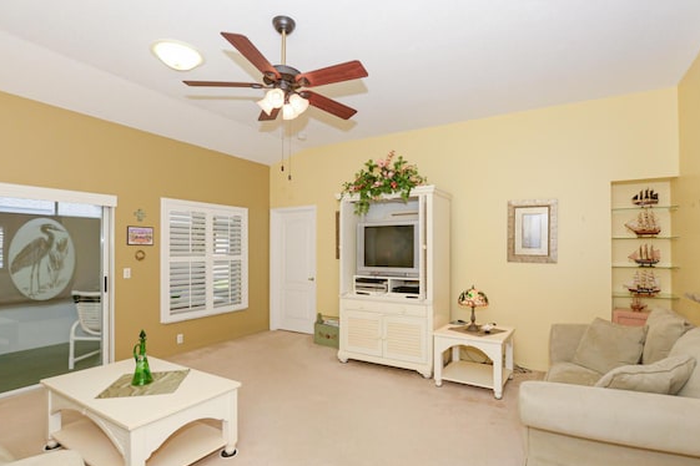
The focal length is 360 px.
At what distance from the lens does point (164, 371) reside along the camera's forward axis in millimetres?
2652

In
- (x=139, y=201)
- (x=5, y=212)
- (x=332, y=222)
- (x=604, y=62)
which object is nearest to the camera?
(x=604, y=62)

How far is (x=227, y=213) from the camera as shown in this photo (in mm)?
5377

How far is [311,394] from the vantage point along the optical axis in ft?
10.9

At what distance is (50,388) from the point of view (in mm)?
2429

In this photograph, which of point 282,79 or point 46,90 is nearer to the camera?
point 282,79

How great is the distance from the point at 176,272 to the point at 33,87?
232 cm

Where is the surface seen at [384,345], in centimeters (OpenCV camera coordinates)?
(40, 125, 392)

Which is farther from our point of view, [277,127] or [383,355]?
[277,127]

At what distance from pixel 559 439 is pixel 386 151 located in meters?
3.87

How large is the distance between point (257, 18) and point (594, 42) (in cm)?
247

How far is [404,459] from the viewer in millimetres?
2257

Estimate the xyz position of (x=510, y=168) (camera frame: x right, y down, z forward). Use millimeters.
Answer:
(1819, -718, 3986)

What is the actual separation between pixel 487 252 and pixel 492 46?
217 cm

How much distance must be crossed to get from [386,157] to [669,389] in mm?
3791

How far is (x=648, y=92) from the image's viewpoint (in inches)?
133

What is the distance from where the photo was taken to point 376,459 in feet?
7.43

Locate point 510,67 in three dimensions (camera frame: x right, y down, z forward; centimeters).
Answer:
(138, -141, 306)

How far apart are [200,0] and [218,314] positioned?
3.95m

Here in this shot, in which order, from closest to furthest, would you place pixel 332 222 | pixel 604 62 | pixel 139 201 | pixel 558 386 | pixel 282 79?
pixel 558 386 → pixel 282 79 → pixel 604 62 → pixel 139 201 → pixel 332 222

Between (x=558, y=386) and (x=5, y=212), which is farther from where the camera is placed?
(x=5, y=212)

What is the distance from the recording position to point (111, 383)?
2471 mm

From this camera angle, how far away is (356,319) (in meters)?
4.15
